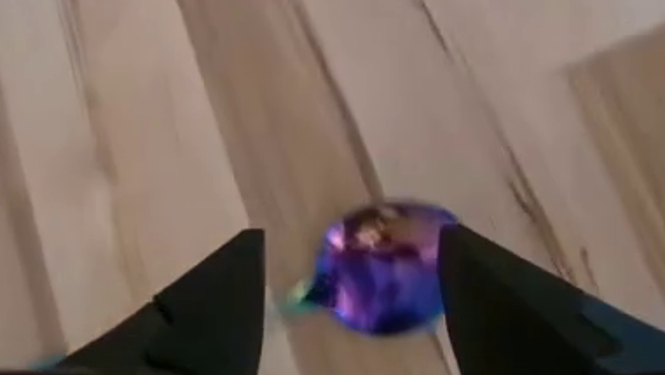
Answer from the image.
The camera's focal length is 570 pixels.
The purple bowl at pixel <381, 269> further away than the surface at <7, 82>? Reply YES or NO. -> NO
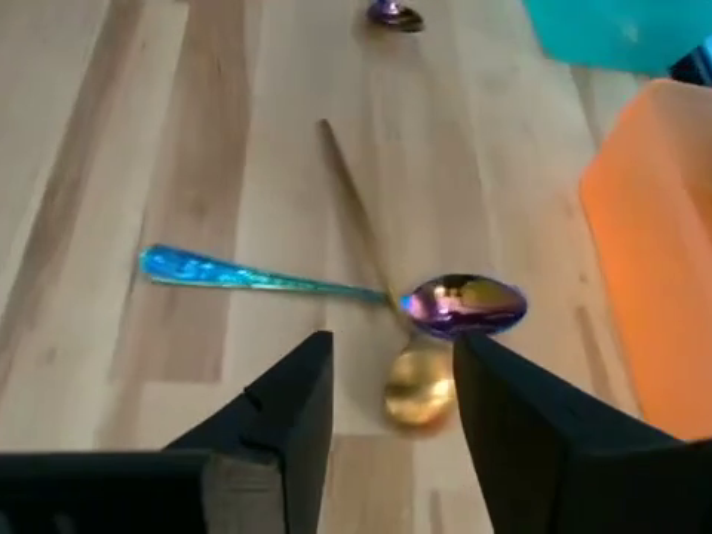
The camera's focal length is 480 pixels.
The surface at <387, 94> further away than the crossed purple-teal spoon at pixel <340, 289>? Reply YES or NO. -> YES
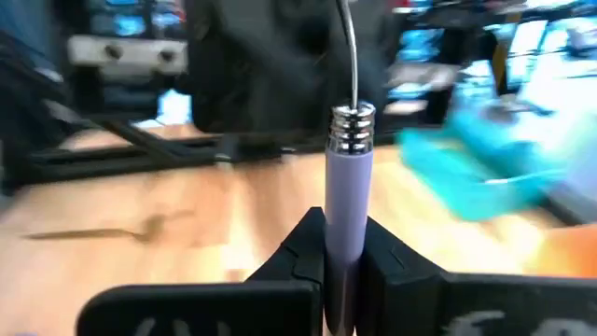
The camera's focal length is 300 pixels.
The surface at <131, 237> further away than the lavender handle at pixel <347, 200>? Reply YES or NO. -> YES
